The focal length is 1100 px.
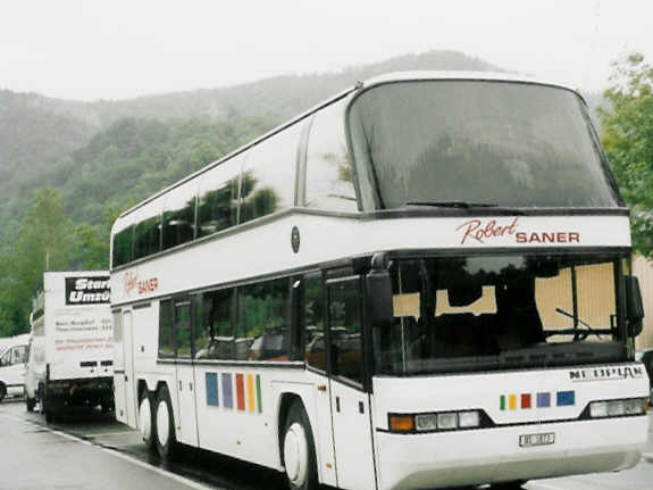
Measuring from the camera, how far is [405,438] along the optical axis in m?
8.48

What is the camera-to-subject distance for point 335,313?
9633 millimetres

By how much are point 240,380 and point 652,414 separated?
15528 mm

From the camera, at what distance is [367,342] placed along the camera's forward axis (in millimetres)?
8927

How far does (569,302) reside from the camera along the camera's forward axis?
29.9 ft

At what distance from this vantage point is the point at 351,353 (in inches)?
365

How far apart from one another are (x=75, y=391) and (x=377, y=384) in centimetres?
2004

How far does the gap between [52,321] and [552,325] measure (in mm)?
20632

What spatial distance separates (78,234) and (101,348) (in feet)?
165

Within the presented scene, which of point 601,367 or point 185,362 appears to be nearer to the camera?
point 601,367

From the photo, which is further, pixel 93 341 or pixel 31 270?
pixel 31 270

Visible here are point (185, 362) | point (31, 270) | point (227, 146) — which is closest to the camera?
point (185, 362)

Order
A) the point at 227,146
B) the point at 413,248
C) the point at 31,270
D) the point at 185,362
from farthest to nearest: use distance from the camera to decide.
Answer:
1. the point at 31,270
2. the point at 227,146
3. the point at 185,362
4. the point at 413,248

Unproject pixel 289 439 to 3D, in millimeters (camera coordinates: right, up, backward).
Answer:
(-369, -1911, -10801)

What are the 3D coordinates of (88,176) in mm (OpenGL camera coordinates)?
(-16664, 4758, -77440)

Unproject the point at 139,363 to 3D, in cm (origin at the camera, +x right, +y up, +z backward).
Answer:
(-297, -187, -1749)

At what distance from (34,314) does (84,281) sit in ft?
23.2

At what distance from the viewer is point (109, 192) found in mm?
70523

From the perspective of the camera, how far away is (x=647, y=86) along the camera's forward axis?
2887 cm

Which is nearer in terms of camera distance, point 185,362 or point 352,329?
point 352,329

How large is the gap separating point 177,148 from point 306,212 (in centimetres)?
4466

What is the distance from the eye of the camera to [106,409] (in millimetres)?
31017

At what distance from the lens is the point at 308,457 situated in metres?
10.4
